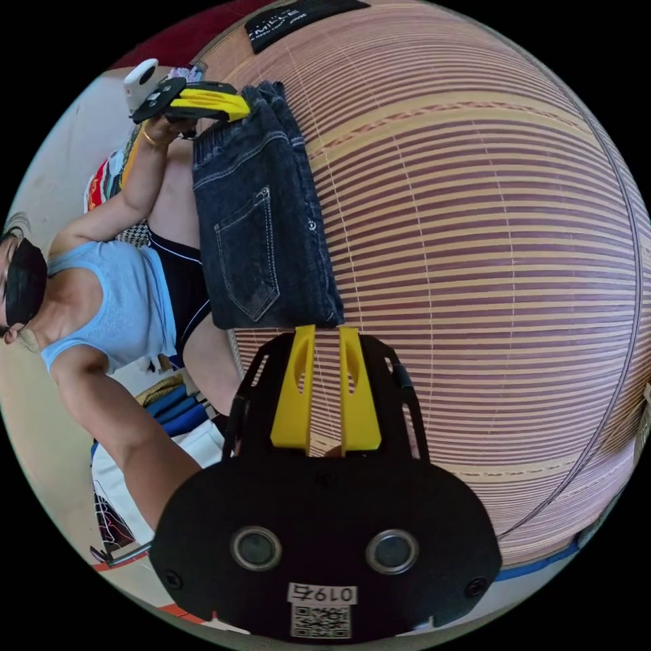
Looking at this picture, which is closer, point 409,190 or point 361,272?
point 409,190

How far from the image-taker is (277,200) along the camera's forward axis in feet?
0.807

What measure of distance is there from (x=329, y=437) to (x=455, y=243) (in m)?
0.501

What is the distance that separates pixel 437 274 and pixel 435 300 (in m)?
0.034

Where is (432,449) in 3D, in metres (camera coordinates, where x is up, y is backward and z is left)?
(-0.227, -0.291, -0.204)

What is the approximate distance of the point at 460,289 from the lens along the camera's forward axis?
0.656ft

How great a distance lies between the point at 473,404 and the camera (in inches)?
8.94

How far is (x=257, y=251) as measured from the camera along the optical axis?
12.06 inches

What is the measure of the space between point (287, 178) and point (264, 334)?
1.129 feet

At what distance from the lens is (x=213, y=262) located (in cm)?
40.4

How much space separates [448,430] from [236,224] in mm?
557

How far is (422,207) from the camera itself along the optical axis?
0.621ft

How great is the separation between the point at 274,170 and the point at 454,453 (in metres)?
0.582

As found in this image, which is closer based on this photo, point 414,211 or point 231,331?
point 414,211

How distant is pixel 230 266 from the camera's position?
1.219 feet

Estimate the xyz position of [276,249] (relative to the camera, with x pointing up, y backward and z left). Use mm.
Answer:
(130, -277, 80)

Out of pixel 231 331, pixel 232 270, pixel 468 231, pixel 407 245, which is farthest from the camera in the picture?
pixel 231 331

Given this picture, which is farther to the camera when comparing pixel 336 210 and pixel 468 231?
pixel 336 210

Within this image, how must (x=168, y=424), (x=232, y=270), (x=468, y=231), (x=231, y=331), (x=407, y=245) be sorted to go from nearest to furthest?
(x=468, y=231) < (x=407, y=245) < (x=232, y=270) < (x=231, y=331) < (x=168, y=424)

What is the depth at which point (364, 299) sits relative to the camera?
28.3cm

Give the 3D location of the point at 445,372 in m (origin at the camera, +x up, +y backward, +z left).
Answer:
(-0.059, -0.243, -0.173)

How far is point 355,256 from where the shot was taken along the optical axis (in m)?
0.267

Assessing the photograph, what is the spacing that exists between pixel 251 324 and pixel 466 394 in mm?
421
